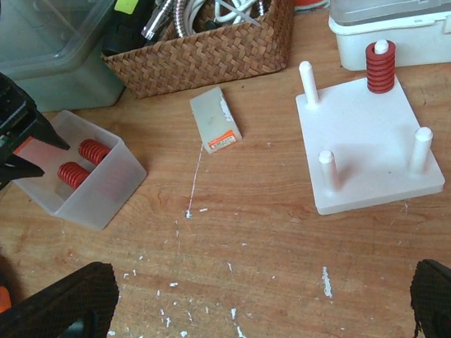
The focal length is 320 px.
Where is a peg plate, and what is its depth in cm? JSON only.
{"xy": [374, 152], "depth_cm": 32.7}
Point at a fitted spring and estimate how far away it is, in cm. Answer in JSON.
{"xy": [380, 68], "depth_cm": 33.7}
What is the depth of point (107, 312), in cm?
9.1
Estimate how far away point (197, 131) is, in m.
0.44
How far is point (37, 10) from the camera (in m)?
0.40
